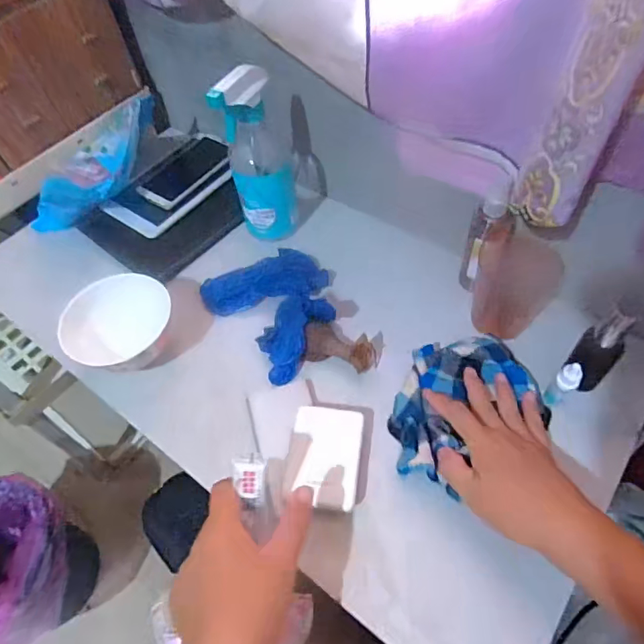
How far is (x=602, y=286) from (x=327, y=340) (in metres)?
0.29

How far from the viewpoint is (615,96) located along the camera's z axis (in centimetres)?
31.7

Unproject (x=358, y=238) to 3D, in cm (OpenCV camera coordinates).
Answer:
(4.8, -11.1, 64.2)

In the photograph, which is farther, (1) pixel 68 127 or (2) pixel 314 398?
(1) pixel 68 127

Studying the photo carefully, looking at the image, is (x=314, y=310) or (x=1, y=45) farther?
(x=1, y=45)

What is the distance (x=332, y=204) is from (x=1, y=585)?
2.778 ft

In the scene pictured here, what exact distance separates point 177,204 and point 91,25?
0.885ft

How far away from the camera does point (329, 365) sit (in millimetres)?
535

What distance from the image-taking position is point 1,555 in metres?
0.85

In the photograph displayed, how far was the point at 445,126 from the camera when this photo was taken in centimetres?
49.9

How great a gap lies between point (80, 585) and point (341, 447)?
840 mm

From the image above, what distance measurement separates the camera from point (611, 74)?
0.31 m

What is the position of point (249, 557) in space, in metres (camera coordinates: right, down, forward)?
(-0.050, 0.164, 0.337)

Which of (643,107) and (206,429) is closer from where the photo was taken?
(643,107)

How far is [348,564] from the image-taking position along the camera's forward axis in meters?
0.42

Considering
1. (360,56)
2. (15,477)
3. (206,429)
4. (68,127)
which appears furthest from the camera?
(15,477)

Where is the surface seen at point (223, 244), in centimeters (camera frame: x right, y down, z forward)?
(-13.4, -10.6, 66.2)

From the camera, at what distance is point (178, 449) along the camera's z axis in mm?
493

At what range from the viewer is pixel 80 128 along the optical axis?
722mm

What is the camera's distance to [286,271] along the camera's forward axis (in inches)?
23.13

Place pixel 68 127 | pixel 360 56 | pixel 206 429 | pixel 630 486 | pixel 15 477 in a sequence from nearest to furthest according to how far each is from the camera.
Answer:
pixel 360 56 < pixel 206 429 < pixel 630 486 < pixel 68 127 < pixel 15 477

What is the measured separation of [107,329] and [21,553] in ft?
1.92

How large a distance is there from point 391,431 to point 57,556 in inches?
28.58
